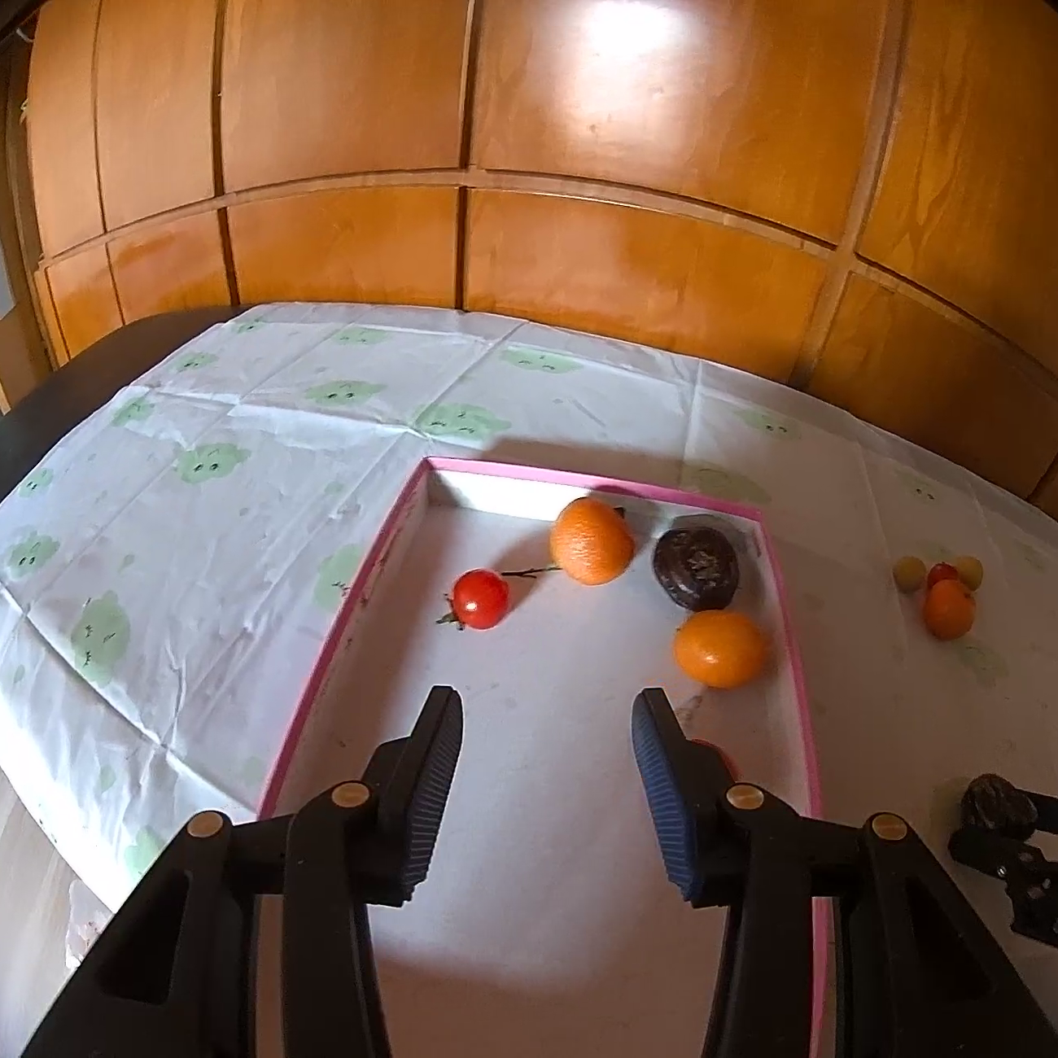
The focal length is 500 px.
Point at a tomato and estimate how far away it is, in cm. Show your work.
Pixel: (480, 599)
Opposite edges: (448, 600), (509, 600)
Size in pixels = 509 - 448 = 61 px
Real size ~ 2.5 cm
Depth = focal length * real size / size in pixels = 500 * 2.5 / 61 = 20.5 cm
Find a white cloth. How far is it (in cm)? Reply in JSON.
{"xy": [240, 522], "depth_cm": 25.6}
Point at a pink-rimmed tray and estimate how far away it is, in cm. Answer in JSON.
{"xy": [354, 603], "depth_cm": 19.4}
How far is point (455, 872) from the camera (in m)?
0.149
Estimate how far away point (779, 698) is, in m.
0.194
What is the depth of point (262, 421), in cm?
32.5
